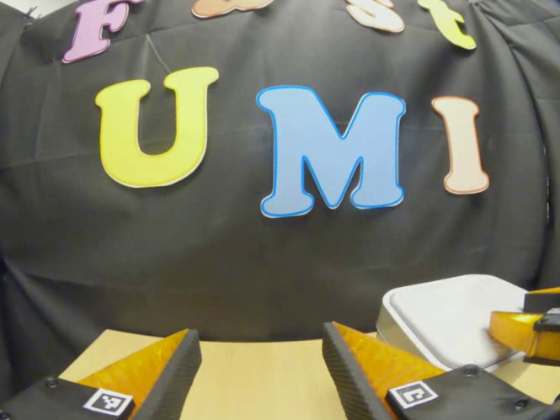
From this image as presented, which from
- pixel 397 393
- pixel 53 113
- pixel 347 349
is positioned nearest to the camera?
pixel 397 393

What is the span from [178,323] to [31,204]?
0.62 m

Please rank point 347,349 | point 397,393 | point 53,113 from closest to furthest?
1. point 397,393
2. point 347,349
3. point 53,113

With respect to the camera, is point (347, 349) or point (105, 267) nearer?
point (347, 349)

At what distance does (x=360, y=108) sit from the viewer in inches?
24.98

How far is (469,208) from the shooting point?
68.7cm

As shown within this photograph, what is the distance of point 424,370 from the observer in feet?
0.27

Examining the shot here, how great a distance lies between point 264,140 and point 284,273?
14.65 inches

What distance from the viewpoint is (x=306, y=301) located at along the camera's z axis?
67.4 centimetres

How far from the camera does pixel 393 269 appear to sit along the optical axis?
68.7 centimetres

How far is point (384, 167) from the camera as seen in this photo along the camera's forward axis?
0.65 metres

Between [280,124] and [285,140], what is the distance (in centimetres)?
4.9

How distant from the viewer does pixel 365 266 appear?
2.224ft

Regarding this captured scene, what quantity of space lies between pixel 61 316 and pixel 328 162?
997mm

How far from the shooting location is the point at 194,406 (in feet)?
1.28

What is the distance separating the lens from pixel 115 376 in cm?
7.6

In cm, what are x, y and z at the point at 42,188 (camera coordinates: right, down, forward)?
(-70.2, -7.8, 57.1)

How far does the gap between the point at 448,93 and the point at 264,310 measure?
91.0 cm

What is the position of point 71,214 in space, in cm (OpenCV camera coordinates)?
(-58.0, 1.2, 59.0)

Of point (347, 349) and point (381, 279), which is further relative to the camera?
point (381, 279)

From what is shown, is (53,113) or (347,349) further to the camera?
(53,113)

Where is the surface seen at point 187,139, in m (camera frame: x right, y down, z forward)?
(-0.222, -0.197, 0.607)

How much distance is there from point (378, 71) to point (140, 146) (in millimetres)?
689
